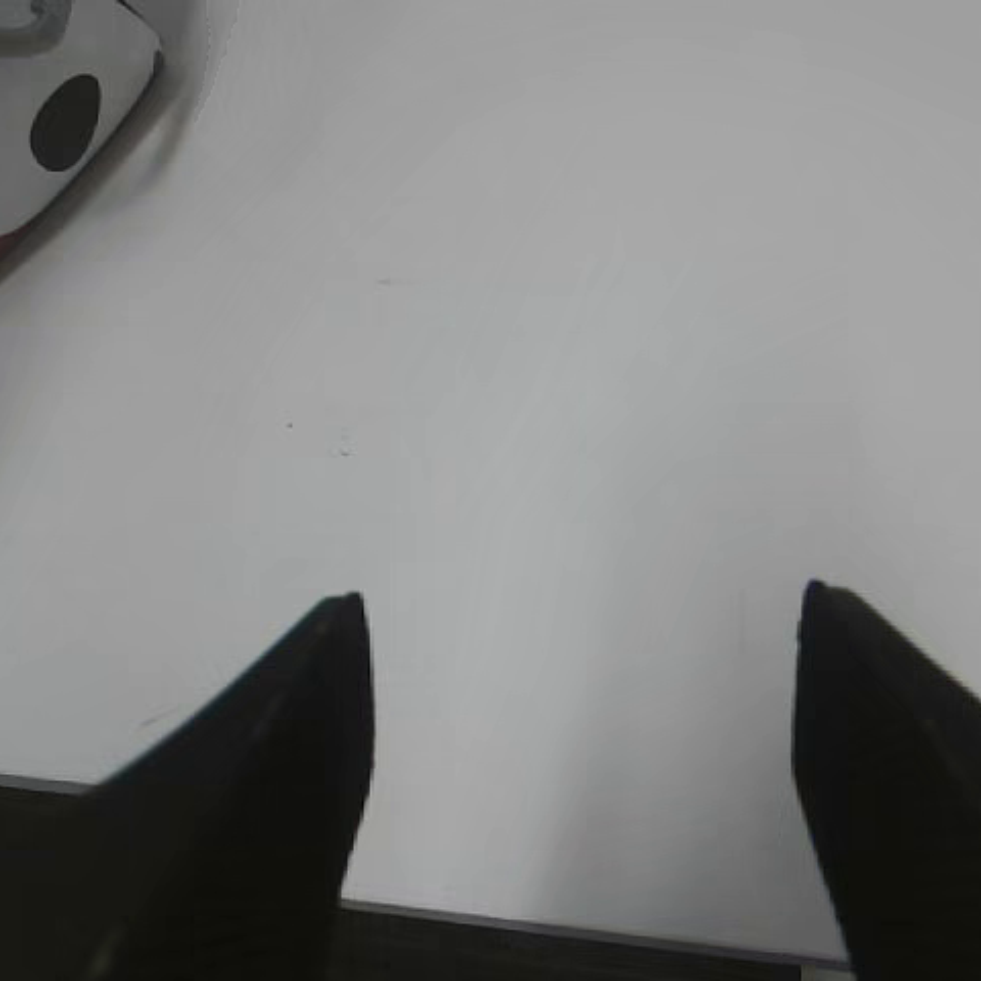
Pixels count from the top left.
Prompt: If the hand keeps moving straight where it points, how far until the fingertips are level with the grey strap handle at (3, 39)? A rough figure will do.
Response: 0.34 metres.

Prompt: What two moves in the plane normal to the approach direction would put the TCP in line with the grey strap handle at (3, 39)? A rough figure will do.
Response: Left 0.22 metres, up 0.06 metres.

